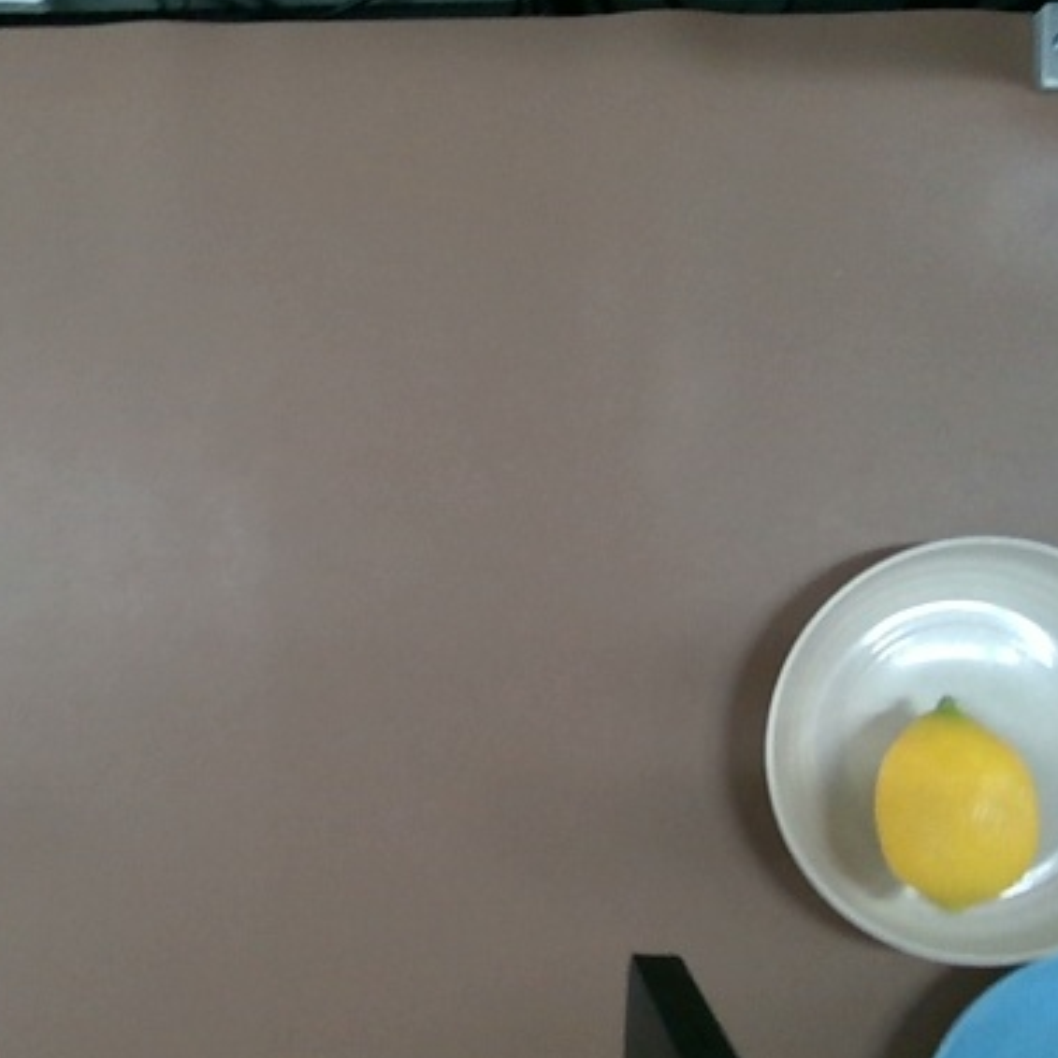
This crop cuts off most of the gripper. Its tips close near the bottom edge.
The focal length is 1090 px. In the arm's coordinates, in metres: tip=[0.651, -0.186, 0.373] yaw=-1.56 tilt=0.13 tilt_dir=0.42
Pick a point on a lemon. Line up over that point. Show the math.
Lemon: pixel (952, 809)
Going straight down, the gripper lands at: (397, 743)
Gap right in the picture ~ 0.241 m
Gap up in the picture ~ -0.027 m
Picture right, in the arm's axes = (cos(yaw), sin(yaw)) = (cos(-1.56), sin(-1.56)) = (0.011, -1.000)
Picture up, in the arm's axes = (-sin(yaw), cos(yaw)) = (1.000, 0.011)
Move = gap right * picture right + gap up * picture up = 0.241 * (0.011, -1.000) + (-0.027) * (1.000, 0.011) = (-0.024, -0.241) m
Goal = tip + move = (0.651, -0.186) + (-0.024, -0.241) = (0.627, -0.427) m
Length of the move = sqrt((-0.024)**2 + (-0.241)**2) = 0.242 m
Lined up before moving (within 0.02 m)? 0.242 >= 0.02, so no
